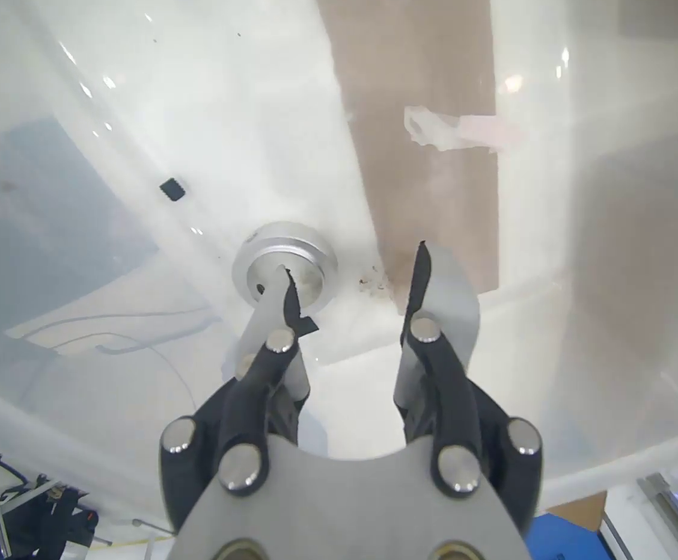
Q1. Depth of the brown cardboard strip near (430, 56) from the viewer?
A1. 9.6 cm

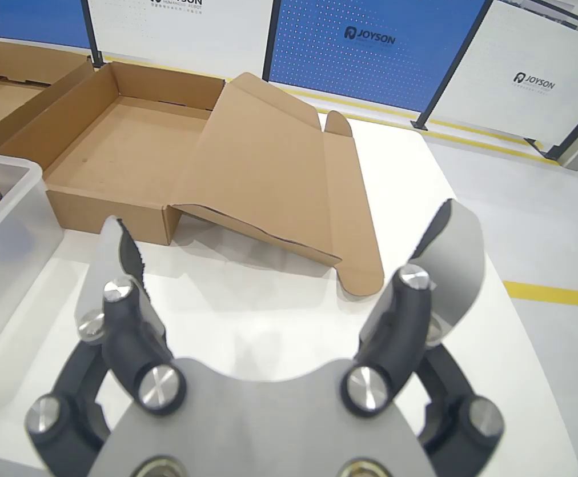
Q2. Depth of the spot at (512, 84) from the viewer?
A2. 214.8 cm

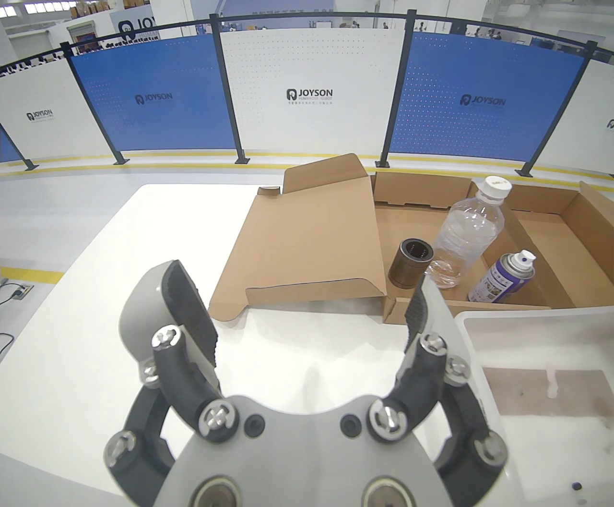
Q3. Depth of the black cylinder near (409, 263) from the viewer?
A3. 33.6 cm

